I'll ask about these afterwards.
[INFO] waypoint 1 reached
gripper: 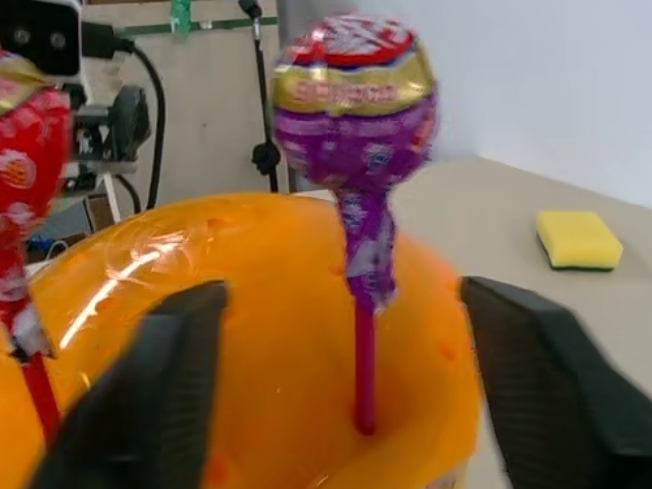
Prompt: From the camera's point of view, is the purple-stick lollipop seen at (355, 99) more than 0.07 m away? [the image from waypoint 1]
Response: Yes.

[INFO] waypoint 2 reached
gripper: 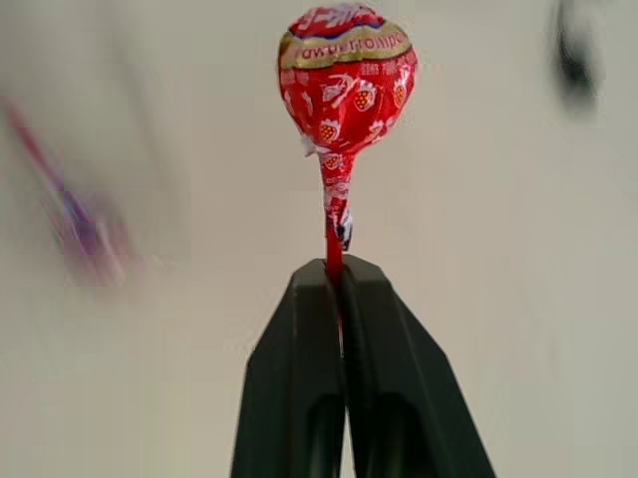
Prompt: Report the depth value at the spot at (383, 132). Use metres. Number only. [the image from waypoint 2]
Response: 0.096

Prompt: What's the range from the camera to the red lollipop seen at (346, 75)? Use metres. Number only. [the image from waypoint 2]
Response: 0.090

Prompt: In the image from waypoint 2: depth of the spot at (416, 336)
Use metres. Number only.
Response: 0.069

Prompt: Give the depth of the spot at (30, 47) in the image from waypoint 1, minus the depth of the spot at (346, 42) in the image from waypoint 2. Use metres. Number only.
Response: 0.184

